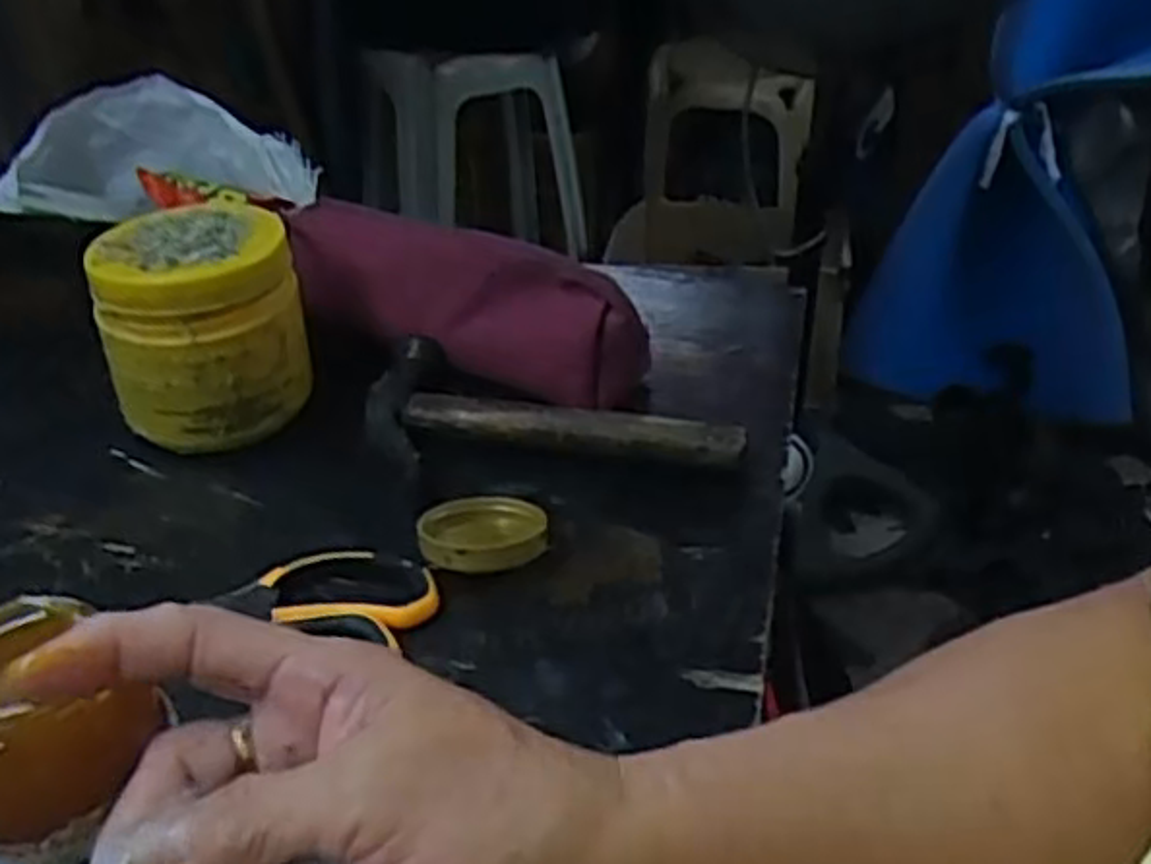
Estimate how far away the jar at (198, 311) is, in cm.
58.5
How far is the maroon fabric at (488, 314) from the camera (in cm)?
63.1
